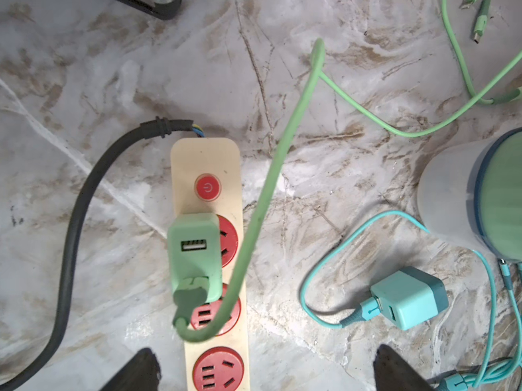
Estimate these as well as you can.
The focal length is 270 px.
<question>If a divider were set up midway between the power strip located at x=205, y=159 and the teal adapter located at x=410, y=293, which compartment would the teal adapter located at x=410, y=293 end up in, from the camera's view: left or right?</question>
<answer>Right</answer>
<question>Suppose the teal adapter located at x=410, y=293 stays put and the power strip located at x=205, y=159 is blown away from it. Would the power strip located at x=205, y=159 drift to the right in the photo?</question>
<answer>No</answer>
